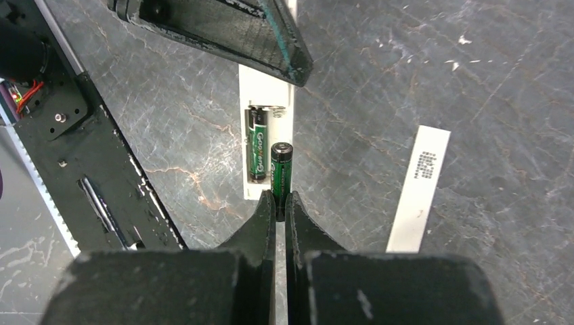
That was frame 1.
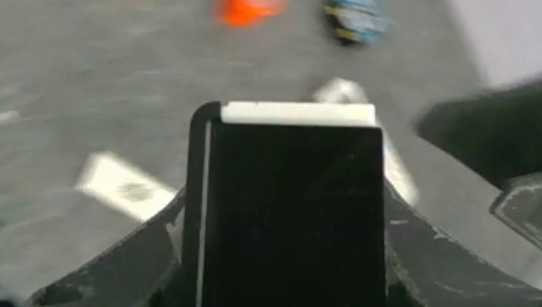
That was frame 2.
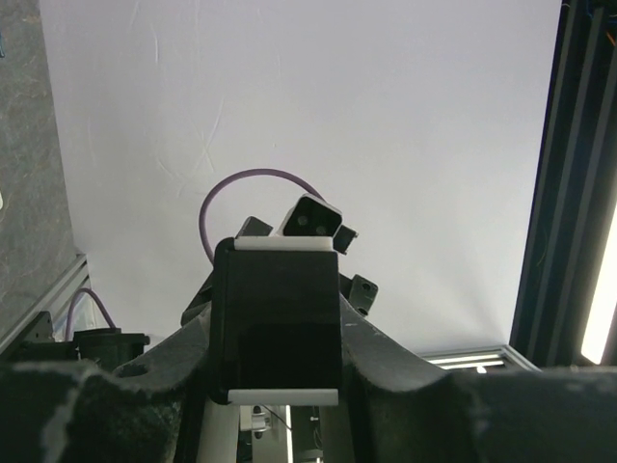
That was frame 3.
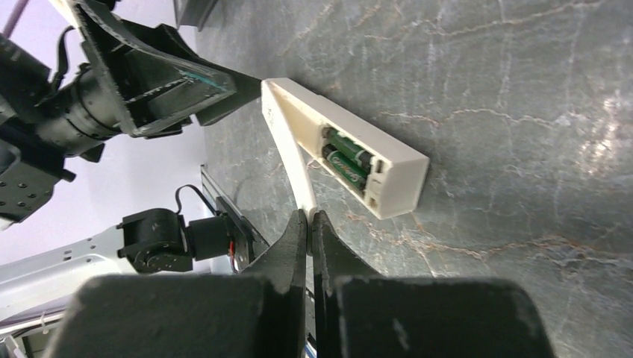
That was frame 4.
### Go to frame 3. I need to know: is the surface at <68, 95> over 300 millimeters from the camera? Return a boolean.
true

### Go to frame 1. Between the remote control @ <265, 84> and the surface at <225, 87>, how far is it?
roughly 178 millimeters

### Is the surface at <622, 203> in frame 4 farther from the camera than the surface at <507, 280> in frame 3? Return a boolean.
false

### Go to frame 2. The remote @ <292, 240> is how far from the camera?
roughly 75 millimeters

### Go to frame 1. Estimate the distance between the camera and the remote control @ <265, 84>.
roughly 152 millimeters

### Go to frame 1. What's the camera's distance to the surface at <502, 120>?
roughly 269 millimeters

